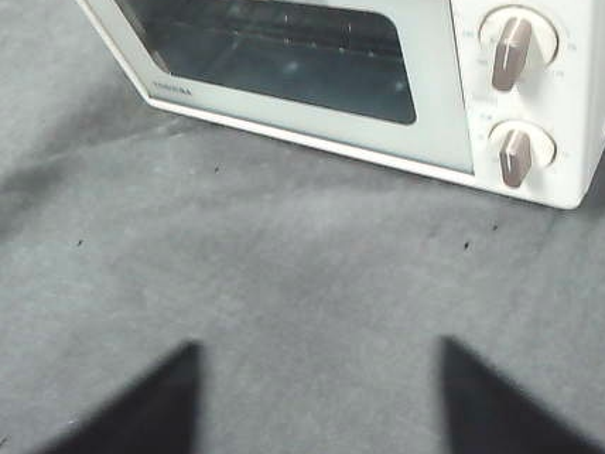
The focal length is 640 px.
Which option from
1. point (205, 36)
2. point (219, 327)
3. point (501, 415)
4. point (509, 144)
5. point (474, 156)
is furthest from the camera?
point (205, 36)

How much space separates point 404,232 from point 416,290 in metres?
0.045

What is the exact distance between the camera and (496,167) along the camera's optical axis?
0.376 metres

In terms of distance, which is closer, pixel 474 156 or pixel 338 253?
pixel 474 156

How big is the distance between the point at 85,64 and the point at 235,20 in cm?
20.2

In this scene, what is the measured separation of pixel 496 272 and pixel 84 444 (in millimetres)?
345

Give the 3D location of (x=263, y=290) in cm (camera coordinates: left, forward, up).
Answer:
(2.7, 43.8, -4.4)

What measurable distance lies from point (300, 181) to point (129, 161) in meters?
0.164

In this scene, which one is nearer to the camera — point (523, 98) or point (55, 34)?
point (523, 98)

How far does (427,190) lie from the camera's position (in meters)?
0.446

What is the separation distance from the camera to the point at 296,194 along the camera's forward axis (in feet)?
1.570

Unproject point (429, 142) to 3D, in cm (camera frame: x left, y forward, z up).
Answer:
(-8.0, 39.9, 5.4)

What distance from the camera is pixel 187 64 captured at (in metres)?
0.512

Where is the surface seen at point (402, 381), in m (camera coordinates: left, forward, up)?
(-0.058, 0.375, -0.090)

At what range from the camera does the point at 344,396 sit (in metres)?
0.380

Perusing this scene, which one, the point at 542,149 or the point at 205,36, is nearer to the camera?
the point at 542,149

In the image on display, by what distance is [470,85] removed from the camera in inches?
13.07

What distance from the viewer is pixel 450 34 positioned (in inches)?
12.31

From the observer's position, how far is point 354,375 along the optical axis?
0.386m

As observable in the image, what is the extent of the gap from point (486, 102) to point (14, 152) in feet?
1.497

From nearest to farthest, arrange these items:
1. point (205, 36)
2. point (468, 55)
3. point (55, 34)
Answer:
point (468, 55) → point (205, 36) → point (55, 34)

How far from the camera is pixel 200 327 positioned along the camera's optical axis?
43.7 centimetres

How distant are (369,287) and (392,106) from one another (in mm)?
118
